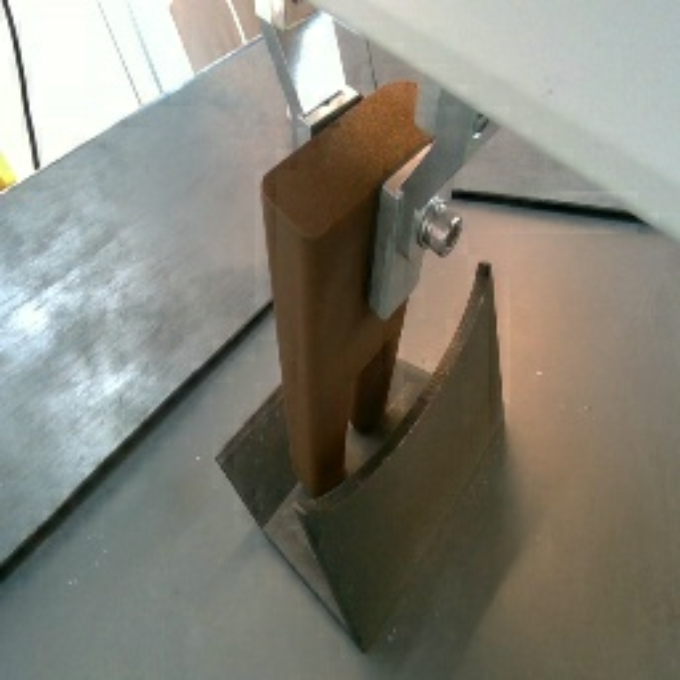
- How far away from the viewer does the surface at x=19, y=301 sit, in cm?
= 33.0
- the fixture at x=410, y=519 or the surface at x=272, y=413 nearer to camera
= fixture at x=410, y=519
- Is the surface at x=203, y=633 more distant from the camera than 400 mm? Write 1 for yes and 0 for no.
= 0
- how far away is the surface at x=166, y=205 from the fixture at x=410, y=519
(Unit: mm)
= 317
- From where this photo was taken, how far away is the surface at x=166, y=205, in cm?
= 38.6
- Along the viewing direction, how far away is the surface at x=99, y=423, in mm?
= 319
